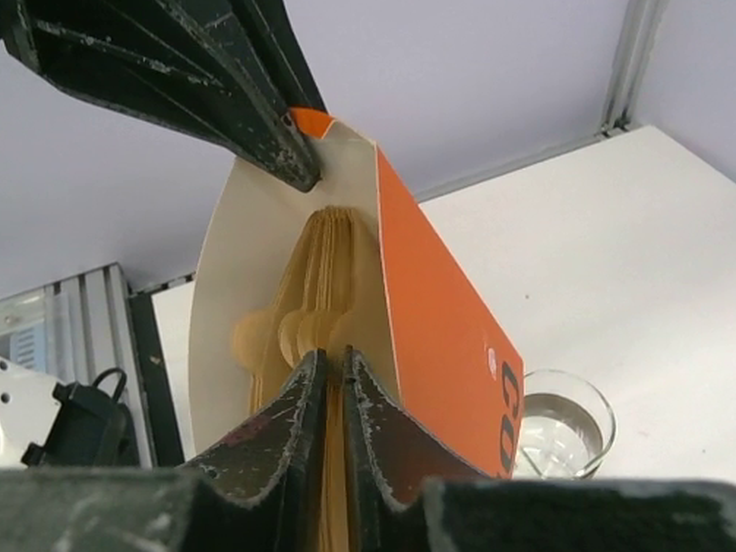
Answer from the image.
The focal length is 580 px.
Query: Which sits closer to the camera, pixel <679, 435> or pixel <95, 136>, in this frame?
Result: pixel <679, 435>
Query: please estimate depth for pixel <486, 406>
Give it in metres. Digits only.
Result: 0.192
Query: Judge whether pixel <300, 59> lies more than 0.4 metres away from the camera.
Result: No.
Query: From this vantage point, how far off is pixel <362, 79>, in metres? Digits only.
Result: 0.670
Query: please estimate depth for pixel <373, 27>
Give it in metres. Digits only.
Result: 0.635
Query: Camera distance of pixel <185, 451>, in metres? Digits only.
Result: 0.523
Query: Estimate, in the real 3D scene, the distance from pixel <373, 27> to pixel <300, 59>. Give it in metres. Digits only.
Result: 0.539
